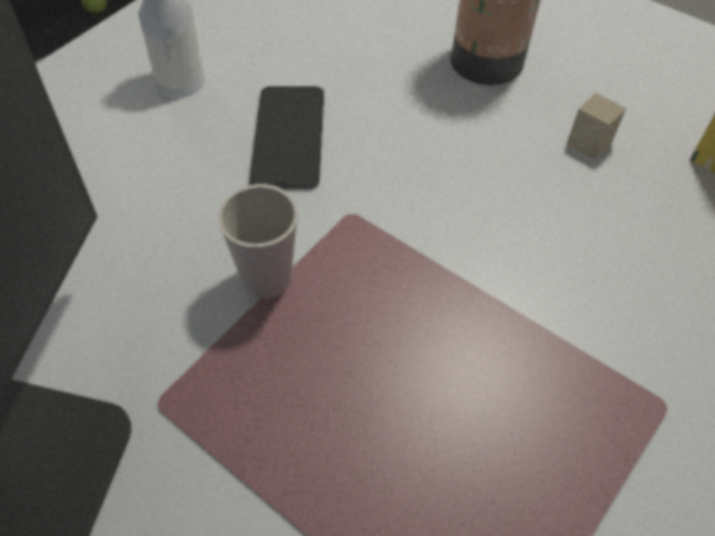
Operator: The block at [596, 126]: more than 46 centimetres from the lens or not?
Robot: yes
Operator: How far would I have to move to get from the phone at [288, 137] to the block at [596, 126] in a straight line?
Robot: 32.3 centimetres
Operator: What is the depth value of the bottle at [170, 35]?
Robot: 79.5 centimetres
